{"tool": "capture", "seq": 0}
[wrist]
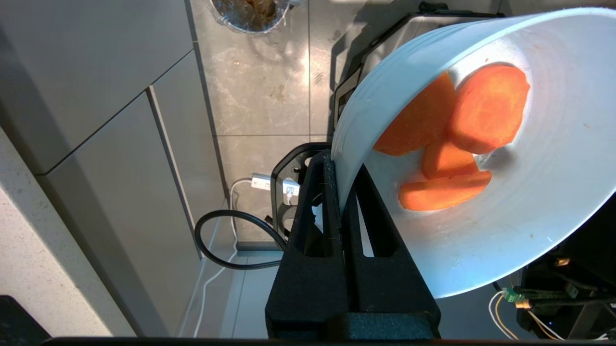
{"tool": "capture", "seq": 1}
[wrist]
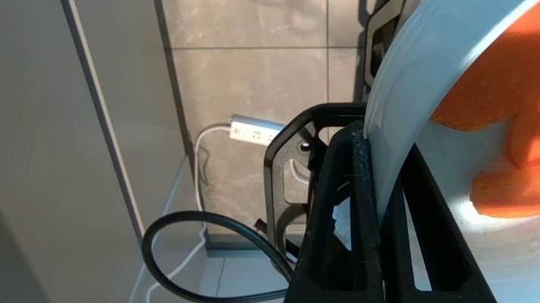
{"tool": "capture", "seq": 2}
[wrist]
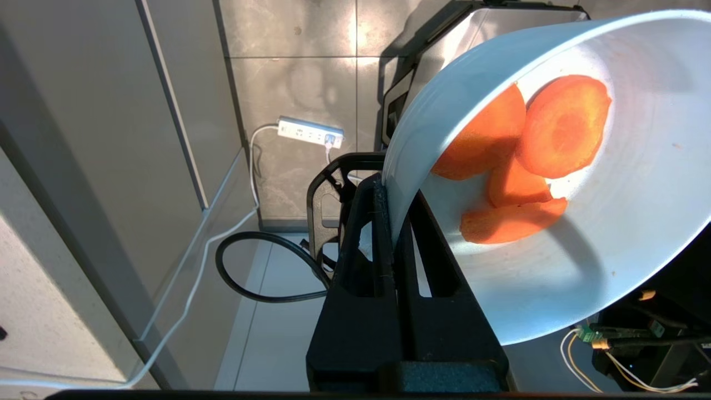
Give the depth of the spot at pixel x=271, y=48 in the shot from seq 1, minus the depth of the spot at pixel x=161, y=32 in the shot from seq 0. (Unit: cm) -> 42.6 centimeters
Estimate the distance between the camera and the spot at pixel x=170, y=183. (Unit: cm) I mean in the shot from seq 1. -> ~113.4 centimeters
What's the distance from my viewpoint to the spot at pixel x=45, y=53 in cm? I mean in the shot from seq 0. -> ~41.8 centimeters
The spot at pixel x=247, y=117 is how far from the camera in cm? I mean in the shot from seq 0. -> ~119.2 centimeters
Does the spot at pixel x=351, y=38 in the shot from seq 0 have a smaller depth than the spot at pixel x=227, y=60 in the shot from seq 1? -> yes
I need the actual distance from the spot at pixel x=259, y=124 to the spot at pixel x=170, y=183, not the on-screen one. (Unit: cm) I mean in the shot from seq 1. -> ~28.0 centimeters
